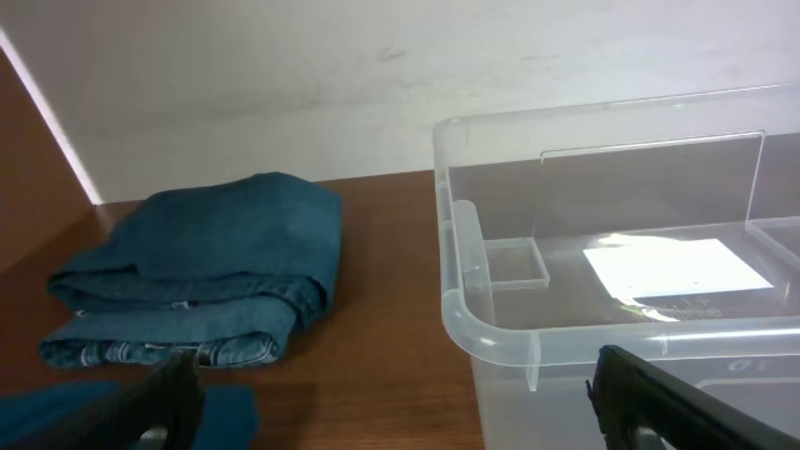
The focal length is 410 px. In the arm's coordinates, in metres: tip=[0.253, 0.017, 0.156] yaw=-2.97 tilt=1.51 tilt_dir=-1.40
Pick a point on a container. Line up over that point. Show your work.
Container: at (620, 204)
Where the gripper would land: below the picture
Gap right in the picture ~ 0.204 m
Gap up in the picture ~ 0.291 m
Picture right, in the arm's axes = (cos(yaw), sin(yaw)) = (cos(-2.97), sin(-2.97)) = (-0.985, -0.171)
Picture up, in the arm's axes = (-sin(yaw), cos(yaw)) = (0.171, -0.985)
Move = gap right * picture right + gap up * picture up = 0.204 * (-0.985, -0.171) + 0.291 * (0.171, -0.985) = (-0.151, -0.322) m
Goal = tip + move = (0.253, 0.017) + (-0.151, -0.322) = (0.102, -0.305) m
Length of the move = sqrt((-0.151)**2 + (-0.322)**2) = 0.356 m
Lined up to begin with (within 0.02 m)? 0.356 >= 0.02, so no
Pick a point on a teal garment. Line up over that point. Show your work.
Teal garment: at (206, 279)
Where the gripper would land: below the picture
Gap right in the picture ~ -0.186 m
Gap up in the picture ~ 0.220 m
Picture right, in the arm's axes = (cos(yaw), sin(yaw)) = (cos(-2.97), sin(-2.97)) = (-0.985, -0.171)
Picture up, in the arm's axes = (-sin(yaw), cos(yaw)) = (0.171, -0.985)
Move = gap right * picture right + gap up * picture up = -0.186 * (-0.985, -0.171) + 0.220 * (0.171, -0.985) = (0.221, -0.185) m
Goal = tip + move = (0.253, 0.017) + (0.221, -0.185) = (0.474, -0.168) m
Length of the move = sqrt(0.221**2 + (-0.185)**2) = 0.288 m
Lined up to begin with (within 0.02 m)? 0.288 >= 0.02, so no
